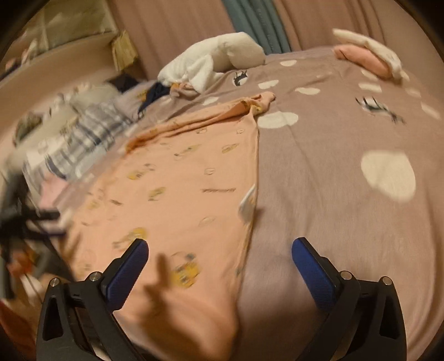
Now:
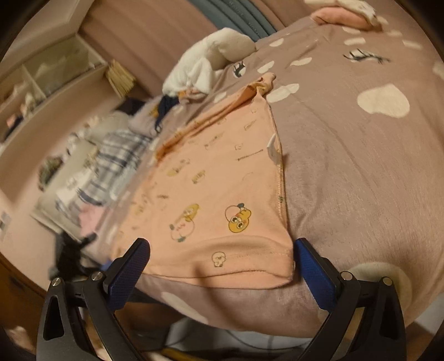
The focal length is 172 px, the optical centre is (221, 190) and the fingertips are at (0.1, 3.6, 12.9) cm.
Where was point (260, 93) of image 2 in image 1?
[253, 114]
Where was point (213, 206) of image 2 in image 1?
[162, 242]
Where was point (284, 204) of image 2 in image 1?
[240, 280]
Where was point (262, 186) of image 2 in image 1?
[221, 247]
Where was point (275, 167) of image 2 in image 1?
[242, 226]
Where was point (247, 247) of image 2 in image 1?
[187, 311]
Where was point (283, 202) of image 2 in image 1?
[239, 276]
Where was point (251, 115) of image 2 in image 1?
[235, 136]
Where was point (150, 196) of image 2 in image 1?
[107, 194]
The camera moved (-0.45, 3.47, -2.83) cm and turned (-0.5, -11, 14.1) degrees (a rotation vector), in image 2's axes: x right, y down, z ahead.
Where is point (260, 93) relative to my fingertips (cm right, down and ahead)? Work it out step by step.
In image 1: (253, 114)
Lens distortion: too large to triangulate
Estimated depth ≈ 26.5 cm
Right of the camera ≈ 7.0 cm
Down from the camera ≈ -17.3 cm
Offset = (right, down, depth) − fingertips = (7.0, -17.3, 26.5) − (0.1, 3.6, 12.9) = (6.9, -20.9, 13.6) cm
If I closed now, would that point be between the fingertips? no
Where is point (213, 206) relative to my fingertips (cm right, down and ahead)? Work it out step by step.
In image 1: (162, 242)
Lens distortion: too large to triangulate
Estimated depth ≈ 16.7 cm
Right of the camera = (x − centre x) × depth / focal length = (213 − 221) × 16.7 / 172 = -0.8 cm
Down from the camera = (y − centre y) × depth / focal length = (206 − 190) × 16.7 / 172 = 1.6 cm
Offset = (right, down, depth) − fingertips = (-0.8, 1.6, 16.7) − (0.1, 3.6, 12.9) = (-0.9, -2.0, 3.8) cm
If I closed now, would that point be between the fingertips? no
